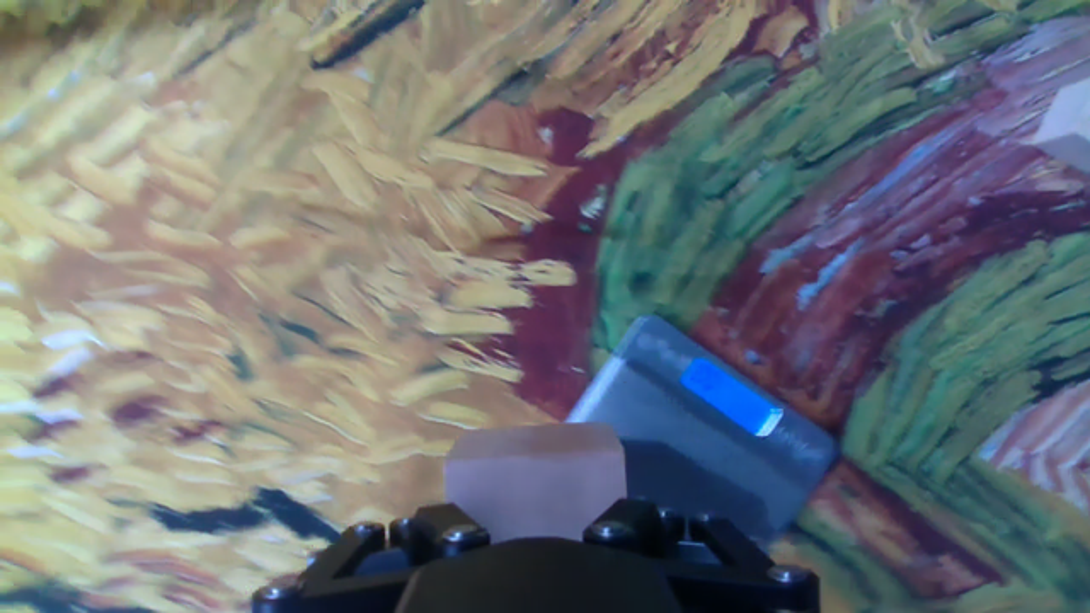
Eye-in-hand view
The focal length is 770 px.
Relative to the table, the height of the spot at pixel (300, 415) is 0.0 centimeters.
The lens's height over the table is 35.6 centimeters.
